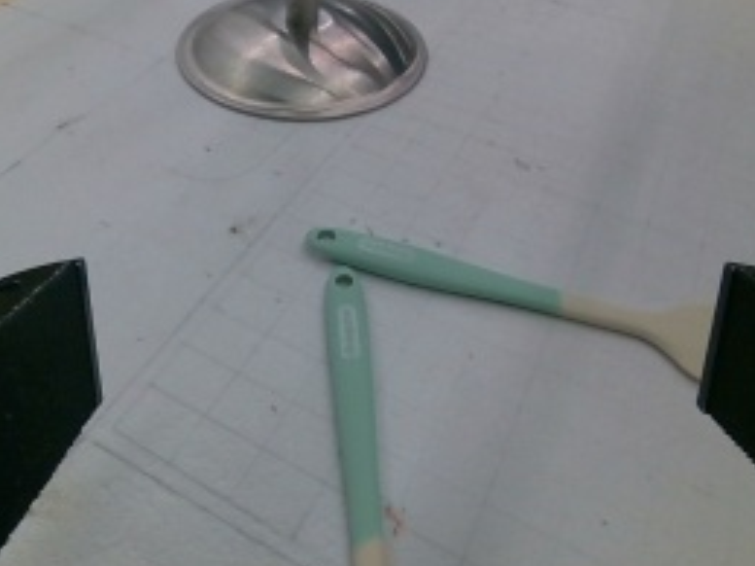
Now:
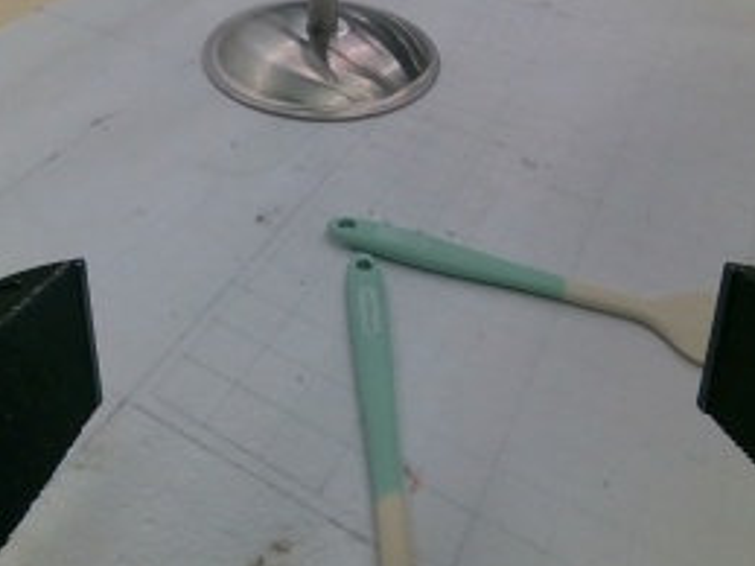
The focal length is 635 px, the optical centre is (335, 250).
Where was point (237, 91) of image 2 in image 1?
[212, 91]
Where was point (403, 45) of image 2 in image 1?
[389, 37]
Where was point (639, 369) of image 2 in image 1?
[640, 390]
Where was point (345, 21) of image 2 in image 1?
[328, 13]
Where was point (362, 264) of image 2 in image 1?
[343, 279]
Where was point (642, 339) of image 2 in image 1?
[643, 358]
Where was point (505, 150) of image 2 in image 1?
[497, 150]
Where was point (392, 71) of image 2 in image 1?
[378, 65]
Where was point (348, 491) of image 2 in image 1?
[324, 536]
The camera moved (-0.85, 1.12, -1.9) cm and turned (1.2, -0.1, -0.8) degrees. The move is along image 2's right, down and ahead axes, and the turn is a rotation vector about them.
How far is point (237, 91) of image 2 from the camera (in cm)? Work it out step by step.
In image 1: (212, 91)
Lens distortion: small
Corrected for the turn = (212, 91) rotated by (-1.2, 0.1, 0.8) degrees = (216, 103)
Shift in x = 216 − 237 = -21 px
Pixels from centre = 216 − 335 = -119 px
Depth = (focal length × move right − pixels from centre × move ahead) / shift = (635 × (-0.85) − (-119) × (-1.9)) / (-21) = (-539.75 − 226.1) / (-21) = -765.85 / (-21) = 36.5 cm
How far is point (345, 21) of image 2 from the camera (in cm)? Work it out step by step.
In image 1: (328, 13)
Lens distortion: small
Corrected for the turn = (328, 13) rotated by (-1.2, 0.1, 0.8) degrees = (332, 28)
Shift in x = 332 − 345 = -13 px
Pixels from centre = 332 − 335 = -3 px
Depth = (focal length × move right − pixels from centre × move ahead) / shift = (635 × (-0.85) − (-3) × (-1.9)) / (-13) = (-539.75 − 5.7) / (-13) = -545.45 / (-13) = 42.0 cm
